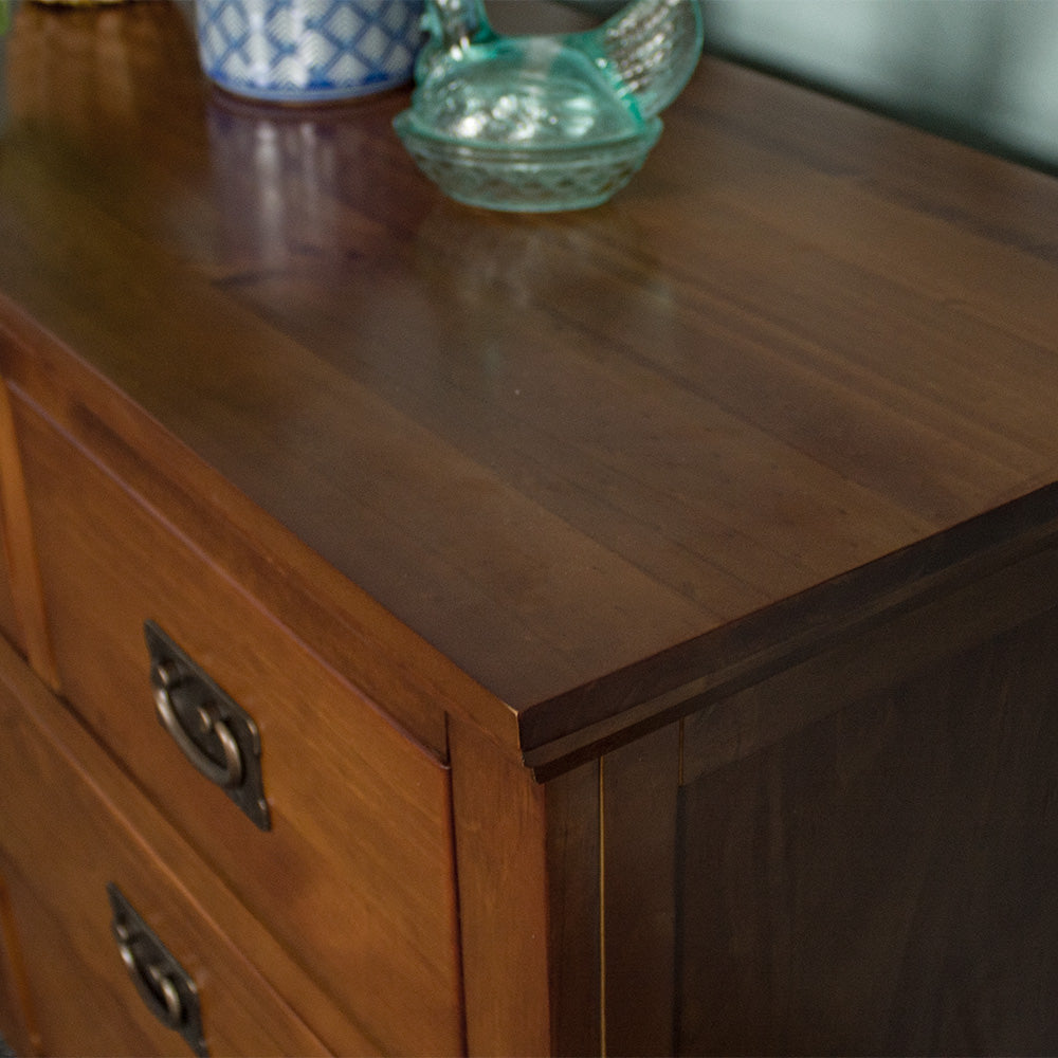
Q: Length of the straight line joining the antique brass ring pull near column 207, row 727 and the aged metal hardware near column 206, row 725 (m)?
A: 0.001m
